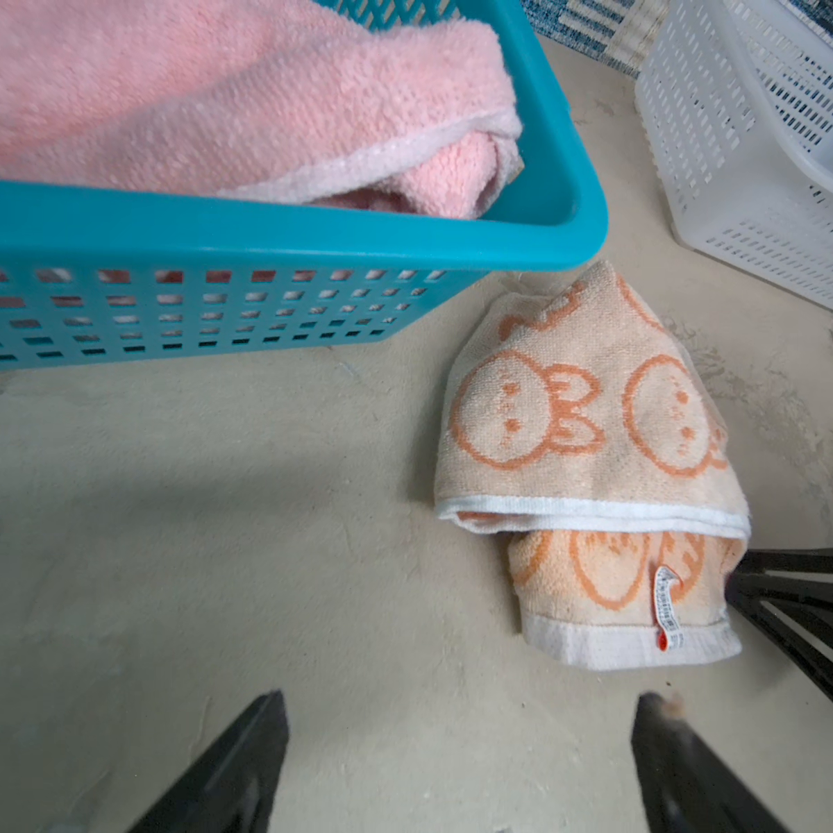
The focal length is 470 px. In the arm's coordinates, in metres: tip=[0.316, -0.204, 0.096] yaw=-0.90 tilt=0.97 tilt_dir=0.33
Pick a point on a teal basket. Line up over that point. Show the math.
Teal basket: at (91, 290)
Where the gripper would land: (348, 653)
Offset right in the picture ≈ -0.083 m
Offset up in the picture ≈ 0.076 m
Picture right, in the arm's axes = (cos(yaw), sin(yaw)) = (cos(-0.90), sin(-0.90)) = (0.622, -0.783)
Picture up, in the arm's axes = (-sin(yaw), cos(yaw)) = (0.783, 0.622)
Move = offset right * picture right + offset up * picture up = -0.083 * (0.622, -0.783) + 0.076 * (0.783, 0.622) = (0.008, 0.112) m
Goal = tip + move = (0.316, -0.204) + (0.008, 0.112) = (0.324, -0.092) m
Distance to move = sqrt(0.008^2 + 0.112^2) = 0.112 m
Lined up to begin with (within 0.02 m)? 0.112 >= 0.02, so no
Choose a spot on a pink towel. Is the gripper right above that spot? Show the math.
Pink towel: at (244, 99)
Where the gripper would land: (348, 653)
Offset right in the picture ≈ -0.058 m
Offset up in the picture ≈ 0.115 m
Picture right, in the arm's axes = (cos(yaw), sin(yaw)) = (cos(-0.90), sin(-0.90)) = (0.622, -0.783)
Picture up, in the arm's axes = (-sin(yaw), cos(yaw)) = (0.783, 0.622)
Move = offset right * picture right + offset up * picture up = -0.058 * (0.622, -0.783) + 0.115 * (0.783, 0.622) = (0.054, 0.117) m
Goal = tip + move = (0.316, -0.204) + (0.054, 0.117) = (0.370, -0.087) m
Distance to move = sqrt(0.054^2 + 0.117^2) = 0.129 m
Lined up (within 0.02 m)? 0.129 >= 0.02, so no
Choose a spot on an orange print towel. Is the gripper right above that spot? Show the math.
Orange print towel: at (582, 455)
Where the gripper would land: (348, 653)
Offset right in the picture ≈ 0.082 m
Offset up in the picture ≈ 0.068 m
Picture right, in the arm's axes = (cos(yaw), sin(yaw)) = (cos(-0.90), sin(-0.90)) = (0.622, -0.783)
Picture up, in the arm's axes = (-sin(yaw), cos(yaw)) = (0.783, 0.622)
Move = offset right * picture right + offset up * picture up = 0.082 * (0.622, -0.783) + 0.068 * (0.783, 0.622) = (0.104, -0.022) m
Goal = tip + move = (0.316, -0.204) + (0.104, -0.022) = (0.420, -0.226) m
Distance to move = sqrt(0.104^2 + (-0.022)^2) = 0.106 m
Lined up (within 0.02 m)? 0.106 >= 0.02, so no
